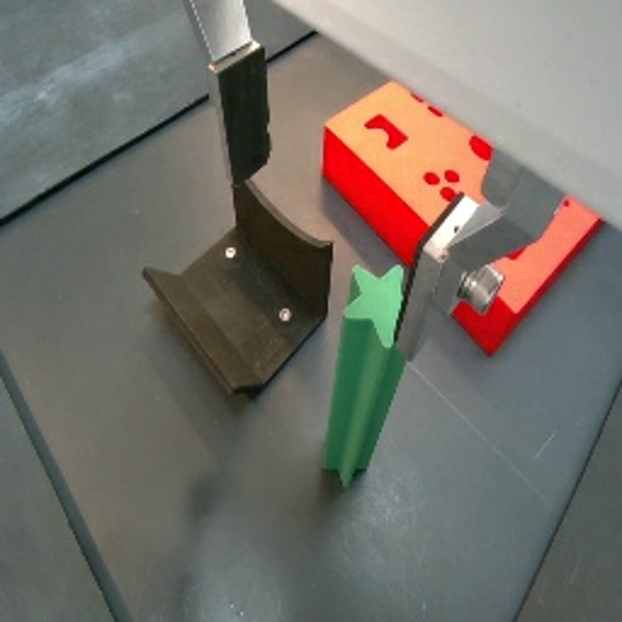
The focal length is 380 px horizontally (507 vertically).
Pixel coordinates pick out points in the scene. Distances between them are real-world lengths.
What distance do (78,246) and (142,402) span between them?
0.16 meters

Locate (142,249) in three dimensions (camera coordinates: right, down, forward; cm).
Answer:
(-16.1, -4.6, 37.6)

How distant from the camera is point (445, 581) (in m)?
0.25

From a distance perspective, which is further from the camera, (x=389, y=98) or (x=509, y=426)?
(x=389, y=98)

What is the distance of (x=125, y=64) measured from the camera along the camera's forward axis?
17.32 inches

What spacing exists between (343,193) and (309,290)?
4.75 inches

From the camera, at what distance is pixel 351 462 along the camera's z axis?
251 mm

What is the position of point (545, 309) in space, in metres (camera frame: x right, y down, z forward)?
(0.226, -0.001, 0.352)

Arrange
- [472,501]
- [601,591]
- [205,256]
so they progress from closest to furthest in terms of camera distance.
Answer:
[601,591], [472,501], [205,256]

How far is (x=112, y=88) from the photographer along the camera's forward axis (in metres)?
0.43

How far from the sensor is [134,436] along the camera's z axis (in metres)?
0.29

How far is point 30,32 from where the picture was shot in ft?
1.30

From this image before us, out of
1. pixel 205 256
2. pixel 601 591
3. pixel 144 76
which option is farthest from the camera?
pixel 144 76

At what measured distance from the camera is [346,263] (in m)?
0.37

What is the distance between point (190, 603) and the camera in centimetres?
24.4

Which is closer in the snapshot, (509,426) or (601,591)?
(601,591)

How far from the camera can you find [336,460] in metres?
0.27

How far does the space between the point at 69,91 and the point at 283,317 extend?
314 mm

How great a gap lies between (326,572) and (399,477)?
7.4 centimetres

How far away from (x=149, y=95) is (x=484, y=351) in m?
0.43

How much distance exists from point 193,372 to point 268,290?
86 millimetres

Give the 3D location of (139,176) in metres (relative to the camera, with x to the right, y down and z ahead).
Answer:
(-0.184, -0.113, 0.423)

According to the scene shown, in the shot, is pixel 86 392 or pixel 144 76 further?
pixel 144 76
